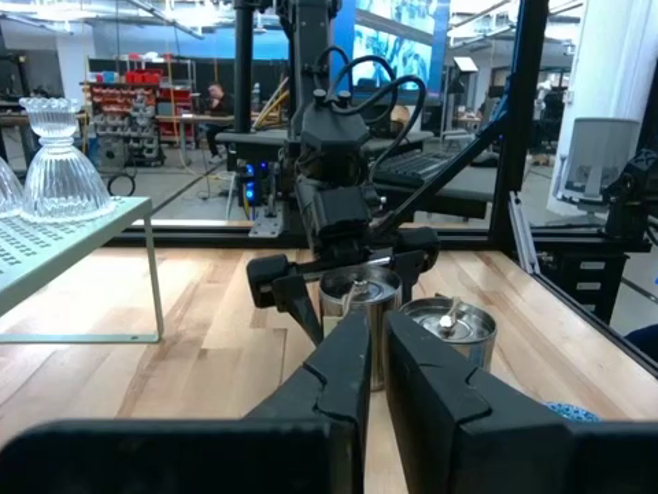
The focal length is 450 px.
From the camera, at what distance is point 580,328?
1.595ft

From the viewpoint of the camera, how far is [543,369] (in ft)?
1.350

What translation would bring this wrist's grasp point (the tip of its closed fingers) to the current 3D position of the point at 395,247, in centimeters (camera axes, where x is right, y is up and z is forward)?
(5.2, 2.0, 31.6)

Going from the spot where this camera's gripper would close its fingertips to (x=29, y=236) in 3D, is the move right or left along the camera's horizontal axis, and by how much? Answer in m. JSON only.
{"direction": "left", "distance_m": 0.207}

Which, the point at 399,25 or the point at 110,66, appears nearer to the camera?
the point at 399,25

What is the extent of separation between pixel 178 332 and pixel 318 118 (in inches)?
10.10

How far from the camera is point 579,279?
2.326ft

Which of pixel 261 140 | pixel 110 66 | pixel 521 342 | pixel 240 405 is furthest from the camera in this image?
pixel 110 66

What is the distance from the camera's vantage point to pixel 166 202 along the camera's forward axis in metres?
2.718

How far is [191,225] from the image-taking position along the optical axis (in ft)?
2.418

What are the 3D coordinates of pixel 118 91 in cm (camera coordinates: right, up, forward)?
(-156.3, 115.7, 331.5)

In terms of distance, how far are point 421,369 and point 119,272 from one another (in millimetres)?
602

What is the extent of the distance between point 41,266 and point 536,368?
0.406 m

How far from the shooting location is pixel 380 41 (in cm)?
102.3

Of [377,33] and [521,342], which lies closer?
[521,342]

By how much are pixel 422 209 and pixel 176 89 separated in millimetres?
3093

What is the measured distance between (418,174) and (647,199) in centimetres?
38.7

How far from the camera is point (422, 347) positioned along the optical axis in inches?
3.24

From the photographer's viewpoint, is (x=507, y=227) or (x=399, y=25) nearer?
(x=507, y=227)

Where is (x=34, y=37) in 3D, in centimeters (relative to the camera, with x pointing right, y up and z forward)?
(-211.5, 150.5, 321.2)

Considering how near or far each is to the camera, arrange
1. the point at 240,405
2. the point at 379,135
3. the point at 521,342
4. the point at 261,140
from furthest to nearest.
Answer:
the point at 379,135
the point at 261,140
the point at 521,342
the point at 240,405

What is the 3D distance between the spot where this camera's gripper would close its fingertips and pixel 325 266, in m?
0.285

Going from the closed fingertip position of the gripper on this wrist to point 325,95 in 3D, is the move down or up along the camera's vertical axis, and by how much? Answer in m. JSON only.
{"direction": "up", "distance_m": 0.160}

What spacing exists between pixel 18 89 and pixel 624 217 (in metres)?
2.829

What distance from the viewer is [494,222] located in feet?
2.358

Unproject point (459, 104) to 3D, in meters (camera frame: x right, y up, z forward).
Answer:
(0.978, 1.061, 3.302)

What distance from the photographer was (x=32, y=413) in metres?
0.341
